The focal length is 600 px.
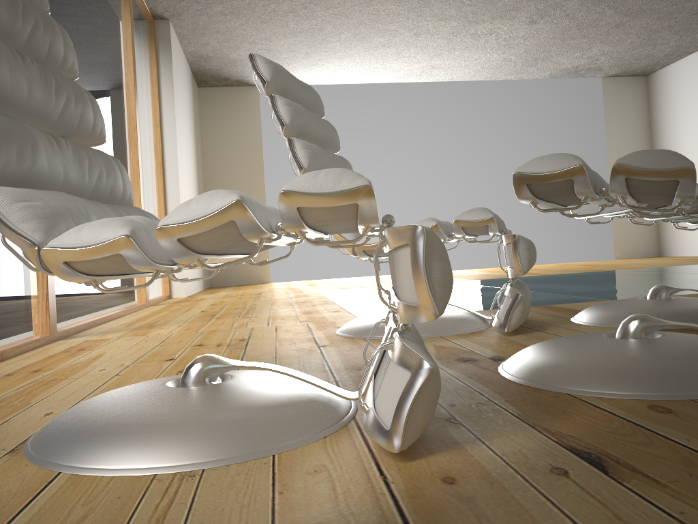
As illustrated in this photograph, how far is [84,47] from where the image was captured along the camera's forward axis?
125 inches

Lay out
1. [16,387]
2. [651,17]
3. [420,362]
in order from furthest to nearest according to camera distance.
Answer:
1. [651,17]
2. [16,387]
3. [420,362]

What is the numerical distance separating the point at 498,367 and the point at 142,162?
12.5ft

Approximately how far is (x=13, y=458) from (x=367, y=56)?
20.6 feet

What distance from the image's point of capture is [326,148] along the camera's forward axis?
7.86ft

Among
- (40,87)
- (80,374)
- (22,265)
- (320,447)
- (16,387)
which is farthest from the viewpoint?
(22,265)

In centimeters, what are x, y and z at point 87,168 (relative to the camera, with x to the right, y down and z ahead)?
(-48, -14, 111)

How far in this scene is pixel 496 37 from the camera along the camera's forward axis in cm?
632

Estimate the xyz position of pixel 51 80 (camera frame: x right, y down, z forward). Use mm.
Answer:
(-545, -298, 1107)

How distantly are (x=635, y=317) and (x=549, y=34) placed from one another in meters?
5.80

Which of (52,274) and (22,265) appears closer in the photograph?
(52,274)

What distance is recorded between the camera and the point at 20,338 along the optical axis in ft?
7.08

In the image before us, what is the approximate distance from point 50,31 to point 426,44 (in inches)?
222

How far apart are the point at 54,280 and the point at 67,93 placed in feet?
5.04

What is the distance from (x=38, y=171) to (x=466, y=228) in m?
1.23

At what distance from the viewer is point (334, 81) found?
7521mm

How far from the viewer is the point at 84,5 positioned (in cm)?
323

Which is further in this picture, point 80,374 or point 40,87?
point 80,374

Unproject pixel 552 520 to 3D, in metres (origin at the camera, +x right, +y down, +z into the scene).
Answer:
(0.20, 0.27, 0.58)

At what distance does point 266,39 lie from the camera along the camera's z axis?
5.94 m

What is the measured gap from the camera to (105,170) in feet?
3.87

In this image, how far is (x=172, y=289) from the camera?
526 centimetres

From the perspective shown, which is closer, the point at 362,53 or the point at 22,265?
the point at 22,265
